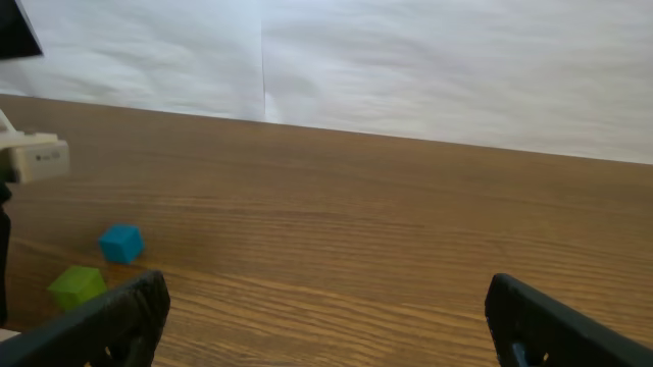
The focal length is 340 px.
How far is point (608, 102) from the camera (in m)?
0.532
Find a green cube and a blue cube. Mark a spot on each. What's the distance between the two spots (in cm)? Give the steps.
Green cube: pixel (78, 284), depth ≈ 27.1 cm
Blue cube: pixel (120, 241), depth ≈ 32.2 cm
Difference in the image plane ≈ 2.8 cm
Depth difference = 32.2 - 27.1 = 5.1 cm
Total distance = √(difference in the image plane² + depth difference²) = √(2.8² + 5.1²) = 5.8 cm
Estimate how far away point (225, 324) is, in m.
0.280
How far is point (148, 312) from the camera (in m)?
0.090
